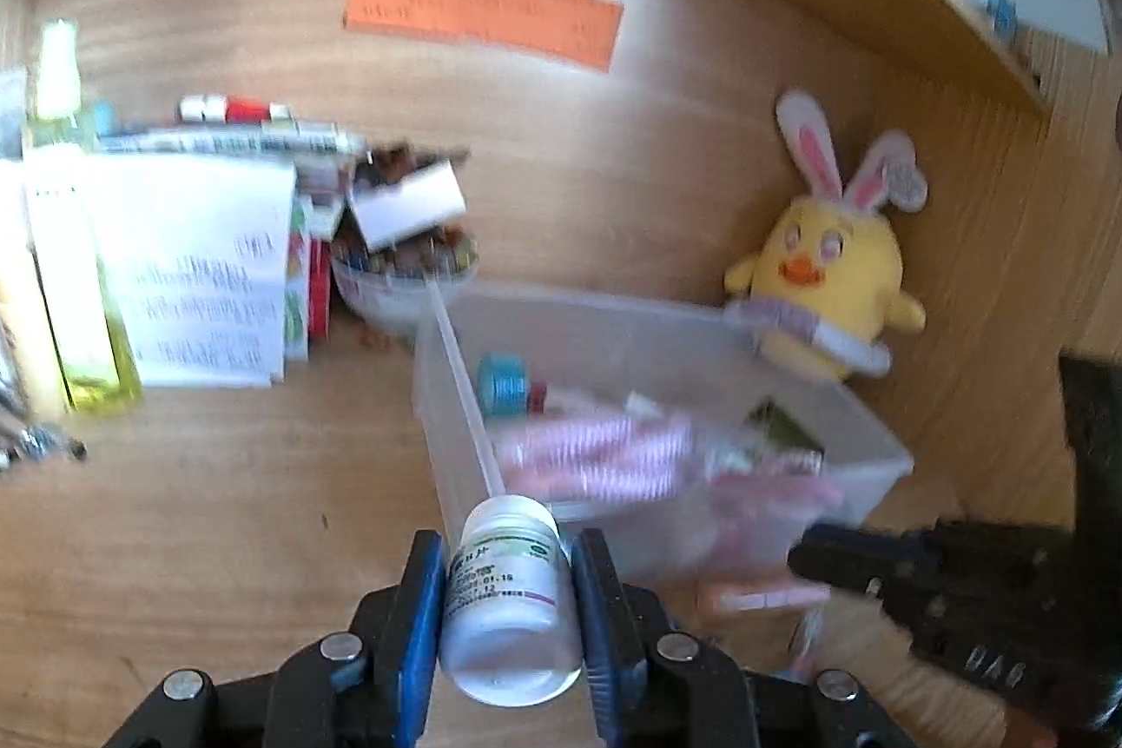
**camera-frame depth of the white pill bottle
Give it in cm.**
I'd say 9 cm.

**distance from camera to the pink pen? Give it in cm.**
The depth is 28 cm.

